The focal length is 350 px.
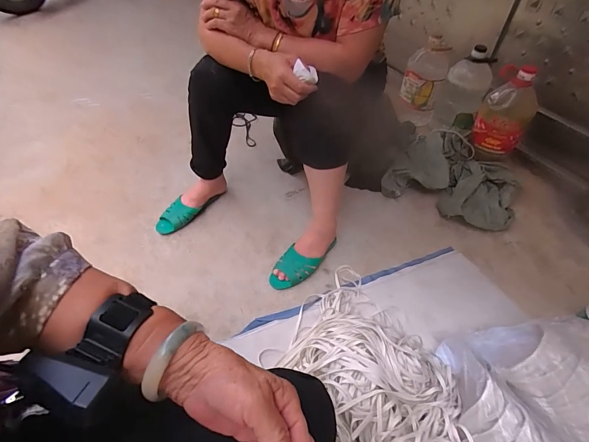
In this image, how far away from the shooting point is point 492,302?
90.4cm

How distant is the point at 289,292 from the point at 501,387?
49.5cm

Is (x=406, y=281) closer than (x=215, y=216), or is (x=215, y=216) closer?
(x=406, y=281)

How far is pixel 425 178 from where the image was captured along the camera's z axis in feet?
3.738

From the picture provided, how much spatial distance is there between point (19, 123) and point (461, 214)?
1.828 meters

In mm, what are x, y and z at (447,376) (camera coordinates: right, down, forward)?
(315, 319, 711)

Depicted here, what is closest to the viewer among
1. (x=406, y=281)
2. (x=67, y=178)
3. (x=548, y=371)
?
(x=548, y=371)

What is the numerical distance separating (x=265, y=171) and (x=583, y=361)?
99.4 centimetres

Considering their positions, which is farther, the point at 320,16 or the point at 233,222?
the point at 233,222

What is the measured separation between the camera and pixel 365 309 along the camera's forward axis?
0.864 meters

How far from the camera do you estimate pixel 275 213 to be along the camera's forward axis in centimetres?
113.2

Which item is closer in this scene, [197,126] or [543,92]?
[197,126]

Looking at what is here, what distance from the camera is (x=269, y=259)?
0.992 meters

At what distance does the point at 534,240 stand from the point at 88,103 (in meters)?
1.898

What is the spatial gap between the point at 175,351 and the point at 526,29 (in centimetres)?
157.6

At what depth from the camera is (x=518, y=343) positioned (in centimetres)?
70.2

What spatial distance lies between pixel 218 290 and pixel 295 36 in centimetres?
63.7

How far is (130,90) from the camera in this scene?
1.695m

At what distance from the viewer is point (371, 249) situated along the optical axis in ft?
3.344

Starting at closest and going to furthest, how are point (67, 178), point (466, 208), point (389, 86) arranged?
point (466, 208), point (67, 178), point (389, 86)

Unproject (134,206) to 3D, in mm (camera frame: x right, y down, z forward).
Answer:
(-522, -47, 1130)

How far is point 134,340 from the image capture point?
0.873 feet

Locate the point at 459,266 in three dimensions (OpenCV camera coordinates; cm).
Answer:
(46.8, 12.9, 97.9)
